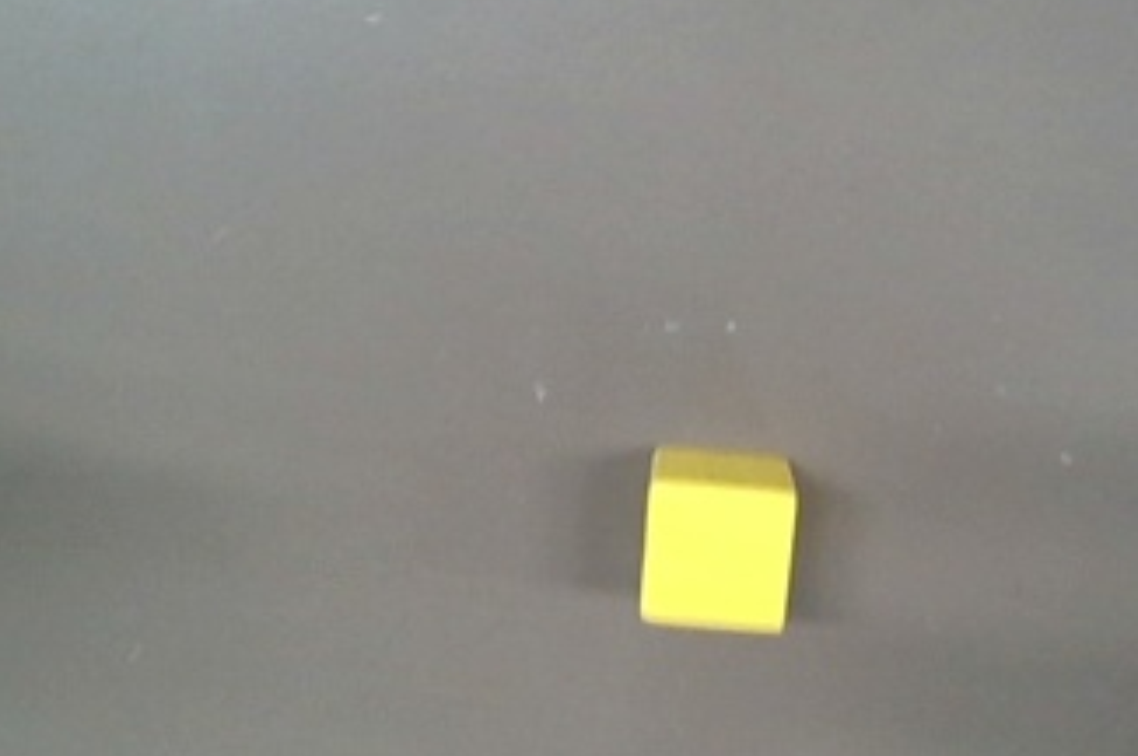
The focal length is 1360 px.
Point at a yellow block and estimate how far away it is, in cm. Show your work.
Position in the image: (719, 505)
Opposite edges: (645, 535), (792, 546)
Apparent span = √((792 − 645)² + (546 − 535)²) = 147 px
True span ≈ 5.1 cm
Depth = focal length × true span ÷ apparent span = 1360 × 5.1 ÷ 147 = 47.2 cm
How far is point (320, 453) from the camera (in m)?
0.51
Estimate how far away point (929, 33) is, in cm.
47.0
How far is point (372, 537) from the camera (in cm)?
52.0
